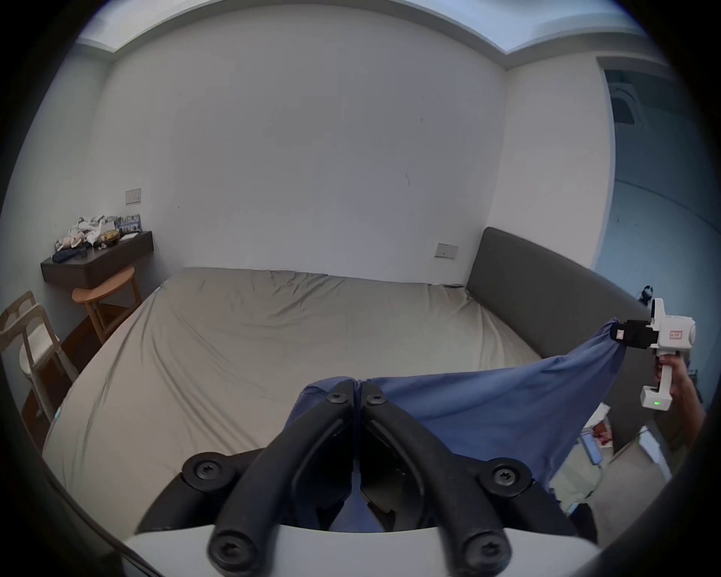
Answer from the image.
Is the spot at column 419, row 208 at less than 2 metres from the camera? yes
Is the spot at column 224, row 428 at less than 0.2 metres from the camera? no
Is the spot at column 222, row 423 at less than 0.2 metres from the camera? no
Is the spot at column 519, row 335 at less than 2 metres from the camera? yes
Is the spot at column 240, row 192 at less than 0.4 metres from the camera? no
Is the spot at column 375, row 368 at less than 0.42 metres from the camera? no
